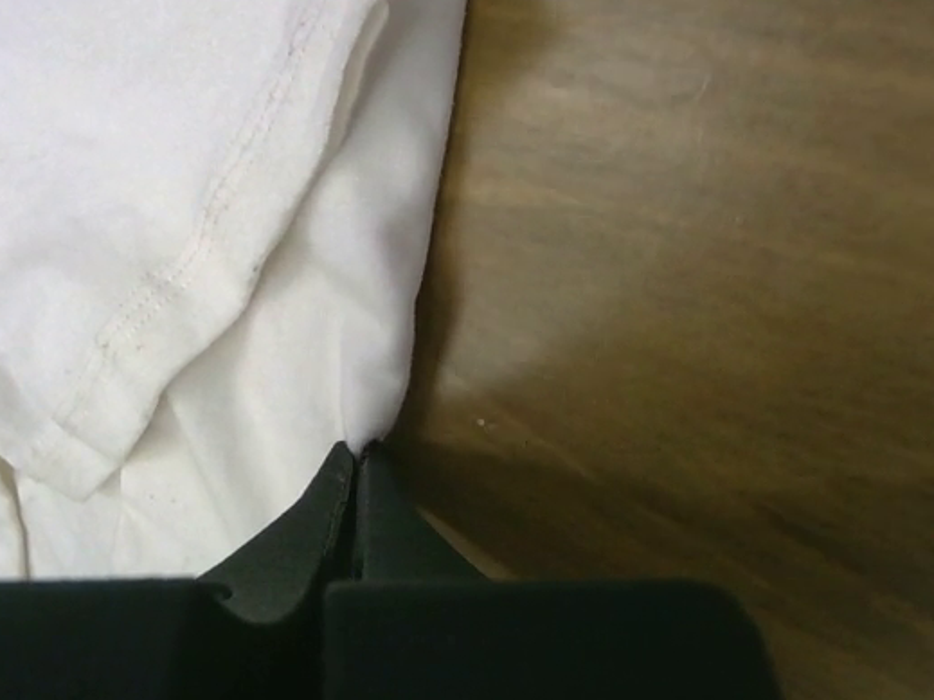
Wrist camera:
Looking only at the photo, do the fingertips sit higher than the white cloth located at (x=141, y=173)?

No

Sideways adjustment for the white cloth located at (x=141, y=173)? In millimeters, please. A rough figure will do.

Left 48 millimetres

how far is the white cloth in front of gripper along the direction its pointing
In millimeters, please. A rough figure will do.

53 millimetres

